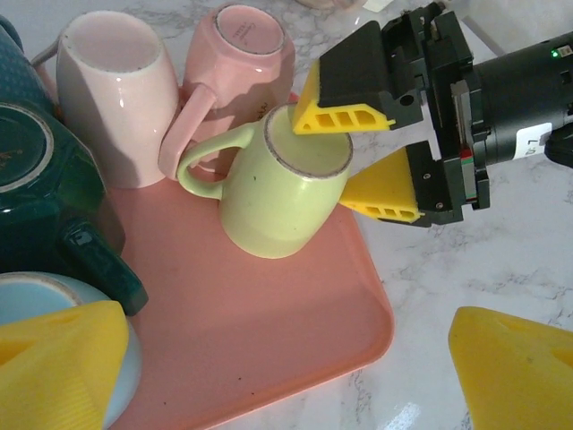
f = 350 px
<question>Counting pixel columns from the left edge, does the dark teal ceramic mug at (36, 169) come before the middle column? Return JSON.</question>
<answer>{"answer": "yes"}</answer>
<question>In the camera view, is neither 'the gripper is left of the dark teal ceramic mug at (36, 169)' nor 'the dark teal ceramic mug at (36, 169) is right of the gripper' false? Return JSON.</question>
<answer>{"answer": "no"}</answer>
